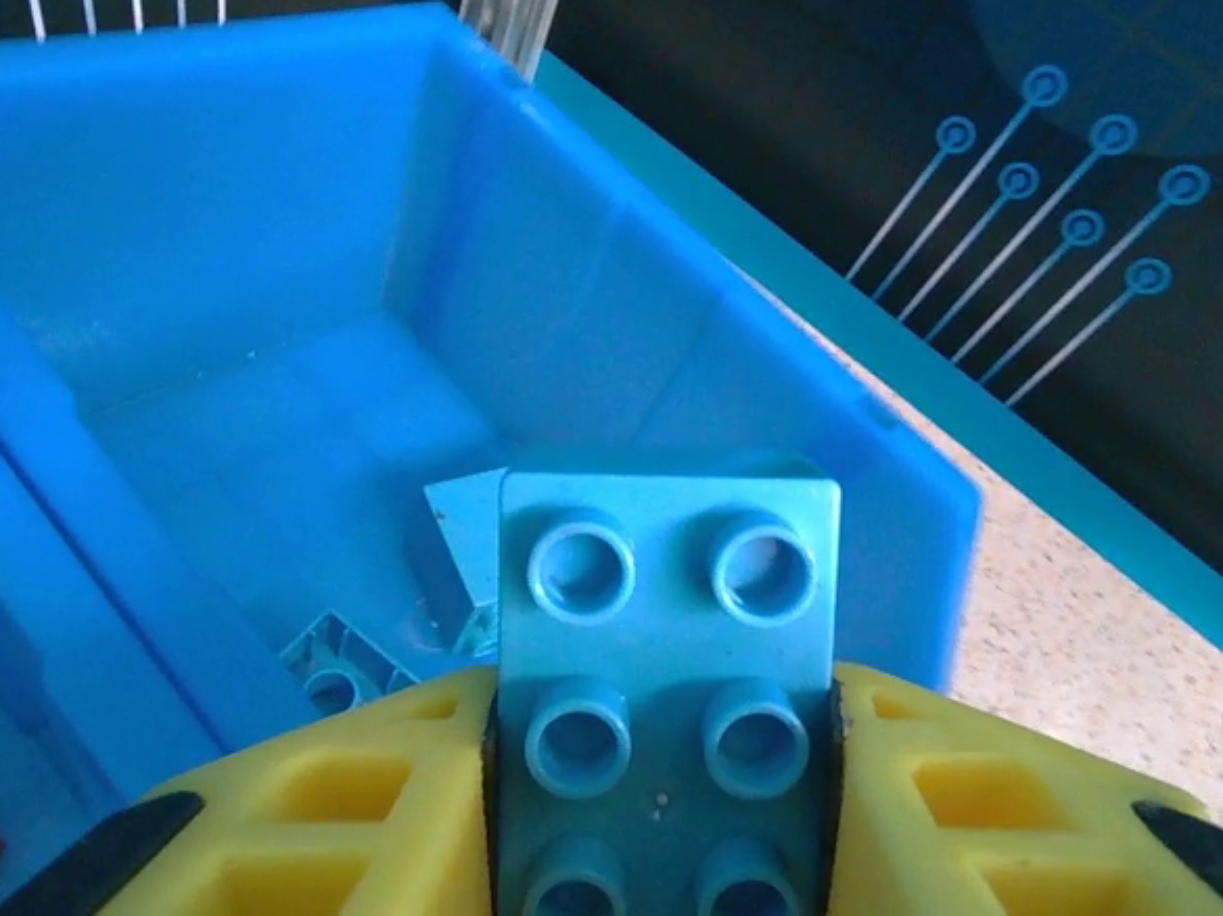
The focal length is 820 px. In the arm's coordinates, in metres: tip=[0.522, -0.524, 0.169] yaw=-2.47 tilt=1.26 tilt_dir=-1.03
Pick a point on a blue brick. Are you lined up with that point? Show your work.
Blue brick: pixel (665, 590)
Where the gripper would land, going straight down: (661, 711)
Offset right in the picture ≈ -0.009 m
Offset up in the picture ≈ 0.001 m
Picture right, in the arm's axes = (cos(yaw), sin(yaw)) = (cos(-2.47), sin(-2.47)) = (-0.783, -0.622)
Picture up, in the arm's axes = (-sin(yaw), cos(yaw)) = (0.622, -0.783)
Move = offset right · picture right + offset up · picture up = -0.009 · (-0.783, -0.622) + 0.001 · (0.622, -0.783) = (0.008, 0.005) m
New position = tip + move = (0.522, -0.524) + (0.008, 0.005) = (0.530, -0.519) m
Distance to move = √(0.008² + 0.005²) = 0.009 m
Lined up (within 0.02 m)? 0.009 < 0.02, so yes
